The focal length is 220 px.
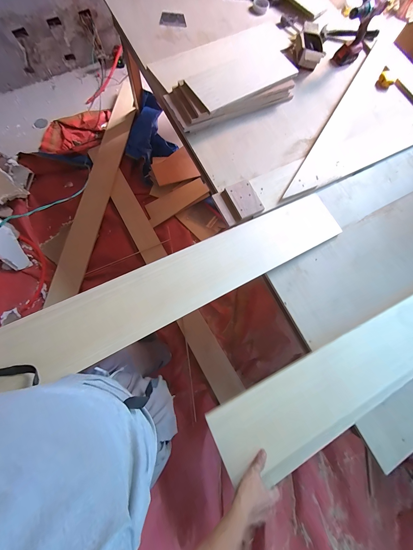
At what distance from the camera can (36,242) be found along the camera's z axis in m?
1.48

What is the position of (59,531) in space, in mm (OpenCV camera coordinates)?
(-116, 203, 181)

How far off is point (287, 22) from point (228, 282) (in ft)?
4.60

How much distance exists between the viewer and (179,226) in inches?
61.35

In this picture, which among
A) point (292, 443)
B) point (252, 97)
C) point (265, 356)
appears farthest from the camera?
point (265, 356)

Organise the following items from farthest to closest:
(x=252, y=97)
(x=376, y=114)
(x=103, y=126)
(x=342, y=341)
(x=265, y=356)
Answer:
(x=103, y=126) > (x=265, y=356) > (x=376, y=114) > (x=252, y=97) > (x=342, y=341)

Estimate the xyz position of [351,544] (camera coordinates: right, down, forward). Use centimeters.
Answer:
(80.3, 149.0, 122.7)

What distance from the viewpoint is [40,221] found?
149.3cm

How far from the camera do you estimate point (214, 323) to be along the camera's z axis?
4.983ft

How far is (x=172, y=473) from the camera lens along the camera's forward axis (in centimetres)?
115.7

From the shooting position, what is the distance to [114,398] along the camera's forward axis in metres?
0.43

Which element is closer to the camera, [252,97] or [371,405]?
[371,405]

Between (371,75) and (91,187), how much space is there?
1781 millimetres

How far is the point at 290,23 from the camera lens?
41.17 inches

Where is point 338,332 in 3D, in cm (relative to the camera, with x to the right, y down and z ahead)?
(43.5, 18.6, 70.8)

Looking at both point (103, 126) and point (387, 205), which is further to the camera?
point (103, 126)

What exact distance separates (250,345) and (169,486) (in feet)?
2.72

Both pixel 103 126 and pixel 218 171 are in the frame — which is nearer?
pixel 218 171

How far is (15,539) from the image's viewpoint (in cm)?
16.3

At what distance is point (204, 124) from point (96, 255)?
1.10 m

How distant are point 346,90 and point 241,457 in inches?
60.08

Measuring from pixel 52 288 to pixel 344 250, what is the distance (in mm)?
1670

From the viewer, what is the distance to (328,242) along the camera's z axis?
82.7cm
